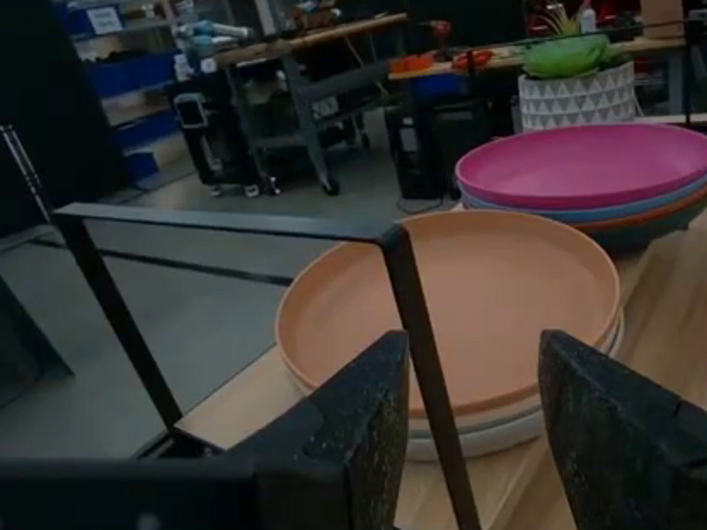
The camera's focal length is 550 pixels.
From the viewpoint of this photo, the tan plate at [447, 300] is 13.4 inches away.
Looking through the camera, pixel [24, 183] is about 184.6 inches away.
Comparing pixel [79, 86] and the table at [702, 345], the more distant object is pixel [79, 86].
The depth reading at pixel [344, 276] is 14.9 inches.
